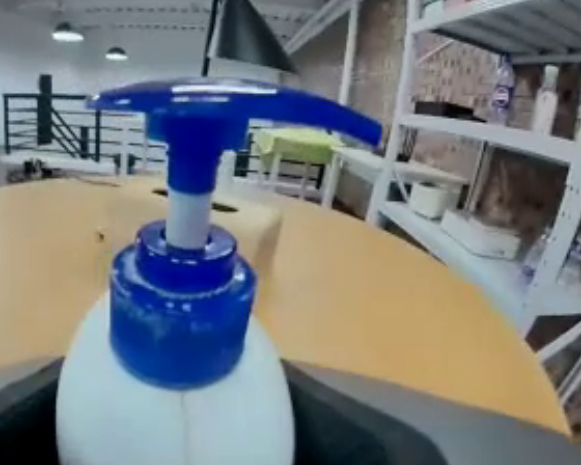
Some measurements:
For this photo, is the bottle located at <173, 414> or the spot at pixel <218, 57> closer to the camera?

The bottle located at <173, 414>.

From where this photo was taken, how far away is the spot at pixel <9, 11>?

2.980 m.

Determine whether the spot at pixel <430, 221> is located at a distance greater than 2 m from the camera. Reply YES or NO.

NO.

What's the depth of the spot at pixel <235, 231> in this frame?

0.344 m.

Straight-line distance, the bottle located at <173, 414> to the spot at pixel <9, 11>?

6.359 m.

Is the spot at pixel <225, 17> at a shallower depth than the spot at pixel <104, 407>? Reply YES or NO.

NO.

